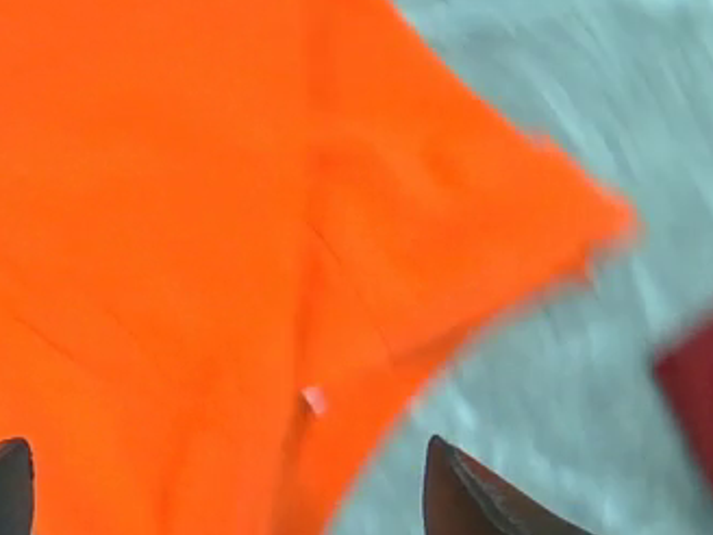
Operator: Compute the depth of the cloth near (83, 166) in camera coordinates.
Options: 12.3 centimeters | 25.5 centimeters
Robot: 25.5 centimeters
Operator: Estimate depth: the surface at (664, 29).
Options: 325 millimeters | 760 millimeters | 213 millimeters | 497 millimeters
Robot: 325 millimeters
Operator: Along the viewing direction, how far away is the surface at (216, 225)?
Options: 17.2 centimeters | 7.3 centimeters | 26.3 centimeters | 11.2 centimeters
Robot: 26.3 centimeters
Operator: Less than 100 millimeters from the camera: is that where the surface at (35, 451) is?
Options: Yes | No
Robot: No
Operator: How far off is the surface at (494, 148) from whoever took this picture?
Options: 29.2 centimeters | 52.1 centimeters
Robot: 29.2 centimeters
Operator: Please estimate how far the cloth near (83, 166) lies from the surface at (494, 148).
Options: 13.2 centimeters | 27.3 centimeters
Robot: 13.2 centimeters
